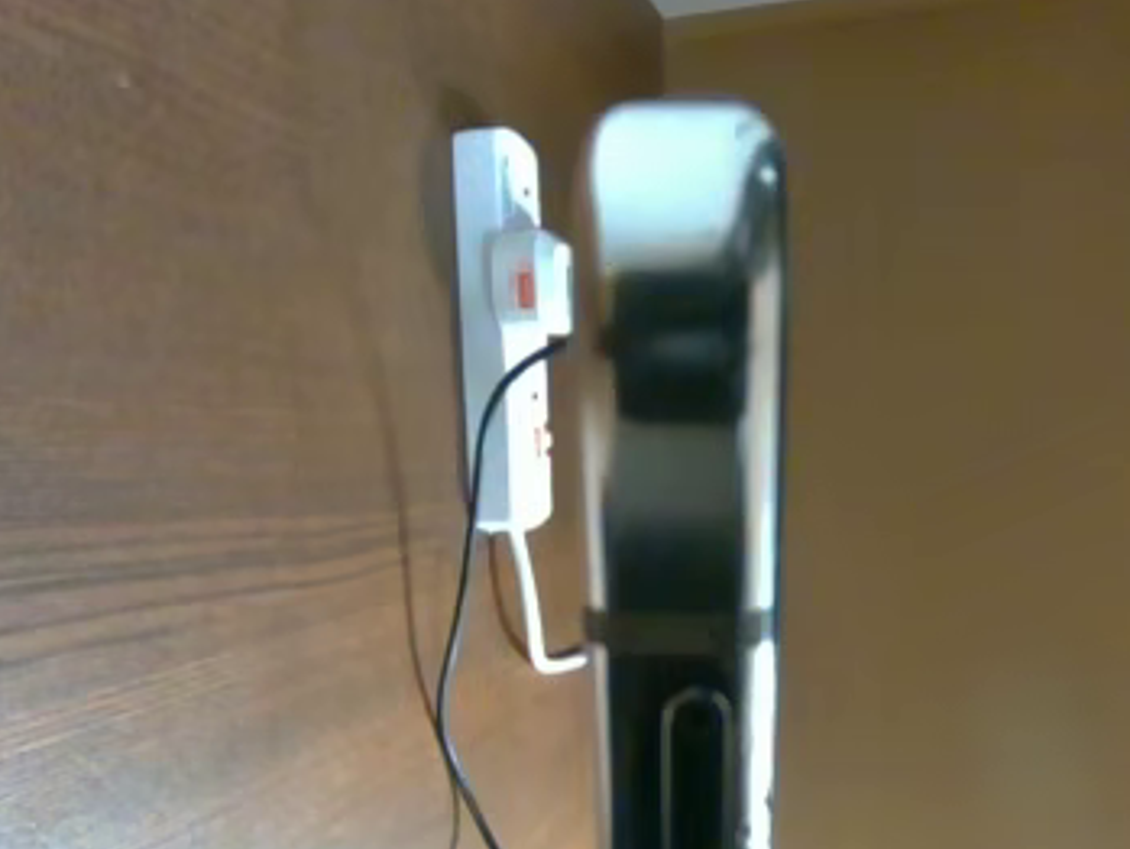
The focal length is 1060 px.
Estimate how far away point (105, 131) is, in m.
0.320
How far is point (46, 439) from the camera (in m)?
0.298
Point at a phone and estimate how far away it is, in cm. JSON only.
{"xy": [684, 160], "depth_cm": 5.4}
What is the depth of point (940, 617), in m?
0.857
